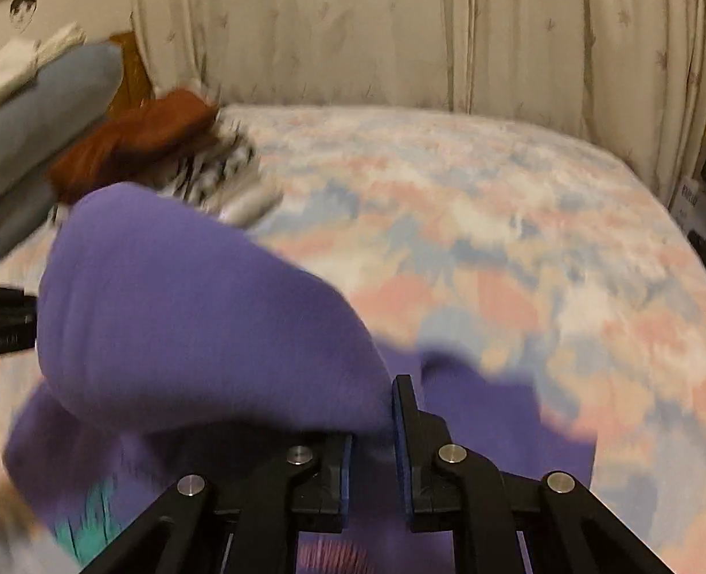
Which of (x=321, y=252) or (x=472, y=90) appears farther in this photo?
(x=472, y=90)

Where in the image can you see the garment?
(186,320)

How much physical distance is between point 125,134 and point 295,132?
63.3cm

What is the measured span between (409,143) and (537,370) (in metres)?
0.70

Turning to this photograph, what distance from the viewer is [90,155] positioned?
14.53 inches

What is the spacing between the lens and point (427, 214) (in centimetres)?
55.4

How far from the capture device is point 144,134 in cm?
37.6

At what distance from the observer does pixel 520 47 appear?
0.92 m

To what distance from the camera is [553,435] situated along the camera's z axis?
0.775ft

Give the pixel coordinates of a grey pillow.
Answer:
[32, 148]

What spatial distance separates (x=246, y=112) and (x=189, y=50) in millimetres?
508

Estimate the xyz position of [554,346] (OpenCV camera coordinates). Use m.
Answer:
(0.216, 0.063, 0.334)

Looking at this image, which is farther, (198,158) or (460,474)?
(198,158)

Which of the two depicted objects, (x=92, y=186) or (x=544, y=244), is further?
(x=544, y=244)

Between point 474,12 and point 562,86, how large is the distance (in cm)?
40.5

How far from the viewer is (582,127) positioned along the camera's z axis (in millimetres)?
1013

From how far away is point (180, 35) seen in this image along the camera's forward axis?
48.15 inches

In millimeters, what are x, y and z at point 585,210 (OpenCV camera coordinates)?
(454, -154, 577)

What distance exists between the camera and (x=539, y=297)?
15.57 inches
